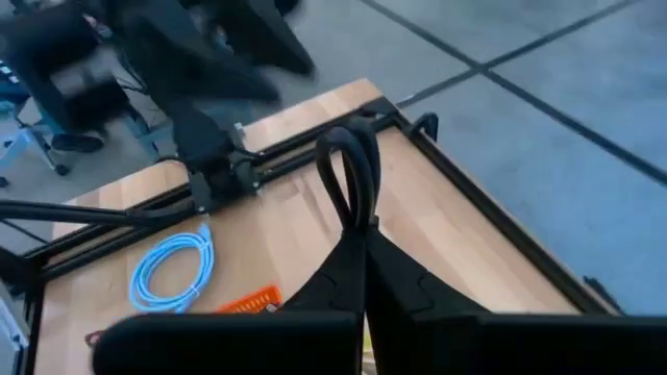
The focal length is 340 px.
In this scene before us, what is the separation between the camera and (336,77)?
234.3 centimetres

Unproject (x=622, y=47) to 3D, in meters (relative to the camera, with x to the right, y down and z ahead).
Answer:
(1.810, -0.859, 2.084)

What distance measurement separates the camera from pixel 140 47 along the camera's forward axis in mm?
172

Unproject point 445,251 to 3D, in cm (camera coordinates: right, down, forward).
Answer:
(17.5, 10.1, 51.8)

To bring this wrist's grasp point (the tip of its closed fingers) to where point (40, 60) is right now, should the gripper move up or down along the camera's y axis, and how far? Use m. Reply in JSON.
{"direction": "up", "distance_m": 0.073}

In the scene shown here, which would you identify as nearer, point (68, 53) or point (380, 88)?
point (68, 53)

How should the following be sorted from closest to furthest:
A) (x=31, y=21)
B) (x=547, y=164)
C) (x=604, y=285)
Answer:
(x=31, y=21), (x=604, y=285), (x=547, y=164)

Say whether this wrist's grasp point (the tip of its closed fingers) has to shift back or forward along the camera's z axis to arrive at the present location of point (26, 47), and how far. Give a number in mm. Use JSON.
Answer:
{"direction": "forward", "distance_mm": 32}

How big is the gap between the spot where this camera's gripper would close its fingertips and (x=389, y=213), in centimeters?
47.8

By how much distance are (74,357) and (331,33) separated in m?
2.749

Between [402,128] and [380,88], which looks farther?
[380,88]

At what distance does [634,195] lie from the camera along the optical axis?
4.728 feet

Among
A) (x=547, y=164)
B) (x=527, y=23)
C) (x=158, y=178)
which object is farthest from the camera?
(x=527, y=23)

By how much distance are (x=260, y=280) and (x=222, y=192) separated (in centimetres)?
18.8

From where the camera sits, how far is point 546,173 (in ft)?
5.189

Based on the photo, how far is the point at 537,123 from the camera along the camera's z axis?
5.896 feet

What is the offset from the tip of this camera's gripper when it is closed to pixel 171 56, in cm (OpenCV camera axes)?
(-9.9, -8.9, 7.6)

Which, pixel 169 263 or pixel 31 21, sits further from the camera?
pixel 169 263

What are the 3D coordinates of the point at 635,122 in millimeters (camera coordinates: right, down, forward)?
(1534, -319, 1693)

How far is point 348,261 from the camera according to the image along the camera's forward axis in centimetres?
8.0

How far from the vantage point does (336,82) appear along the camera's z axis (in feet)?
7.557

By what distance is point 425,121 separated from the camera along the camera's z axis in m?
0.661

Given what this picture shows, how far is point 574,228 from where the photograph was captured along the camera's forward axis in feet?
4.543

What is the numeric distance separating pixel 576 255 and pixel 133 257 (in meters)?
1.504

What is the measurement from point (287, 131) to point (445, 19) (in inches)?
97.38

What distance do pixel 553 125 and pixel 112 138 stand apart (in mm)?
2649

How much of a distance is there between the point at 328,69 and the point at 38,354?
7.364ft
